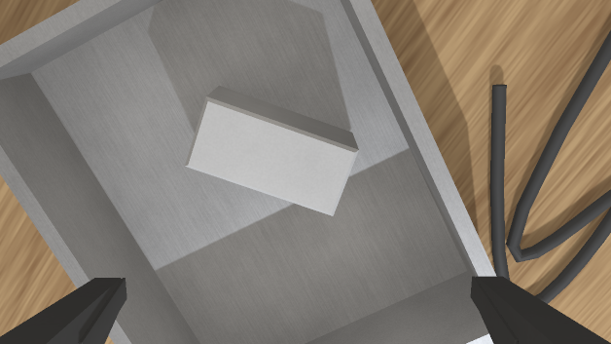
| the block at (272,150) distance to camera | 19.4 cm |
| the tray at (214,240) distance to camera | 23.7 cm |
| the spot at pixel (18,258) distance to camera | 24.2 cm |
| the spot at pixel (165,14) distance to camera | 21.3 cm |
| the spot at pixel (450,61) distance to camera | 22.0 cm |
| the spot at pixel (118,129) distance to camera | 22.4 cm |
